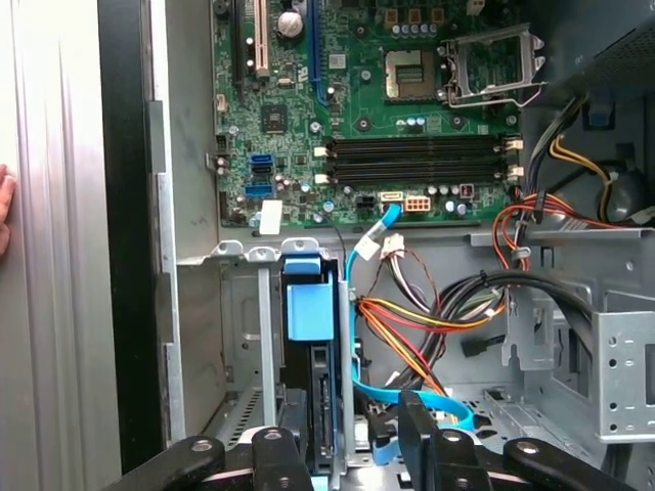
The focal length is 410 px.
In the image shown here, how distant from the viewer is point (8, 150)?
1.140 ft

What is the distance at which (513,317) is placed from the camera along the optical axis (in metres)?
0.29

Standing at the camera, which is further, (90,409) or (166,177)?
(90,409)

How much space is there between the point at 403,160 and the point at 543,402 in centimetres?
21.4

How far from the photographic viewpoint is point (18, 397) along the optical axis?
35.5 centimetres

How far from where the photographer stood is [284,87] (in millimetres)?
324

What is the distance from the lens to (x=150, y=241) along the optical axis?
17.4 centimetres

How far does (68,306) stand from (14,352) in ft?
0.21

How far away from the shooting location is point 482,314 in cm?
28.7

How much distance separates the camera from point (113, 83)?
0.17 meters

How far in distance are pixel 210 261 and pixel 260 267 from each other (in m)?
0.03

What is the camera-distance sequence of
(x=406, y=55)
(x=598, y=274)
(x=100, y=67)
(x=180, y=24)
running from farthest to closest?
1. (x=406, y=55)
2. (x=180, y=24)
3. (x=598, y=274)
4. (x=100, y=67)

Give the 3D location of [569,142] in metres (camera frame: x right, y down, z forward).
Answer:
(0.201, -0.090, 0.332)

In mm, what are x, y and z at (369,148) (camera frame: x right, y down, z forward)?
(33, -81, 320)

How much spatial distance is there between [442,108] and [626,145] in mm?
158

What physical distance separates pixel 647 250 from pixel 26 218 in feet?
1.47

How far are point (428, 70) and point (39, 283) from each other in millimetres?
377

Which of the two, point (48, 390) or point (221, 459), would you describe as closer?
point (221, 459)

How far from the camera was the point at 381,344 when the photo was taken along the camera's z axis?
347 millimetres

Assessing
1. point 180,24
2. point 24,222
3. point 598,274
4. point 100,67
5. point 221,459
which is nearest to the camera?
point 221,459

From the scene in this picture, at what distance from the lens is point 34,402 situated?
355 mm

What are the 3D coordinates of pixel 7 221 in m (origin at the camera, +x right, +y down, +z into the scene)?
(-0.277, -0.026, 0.346)
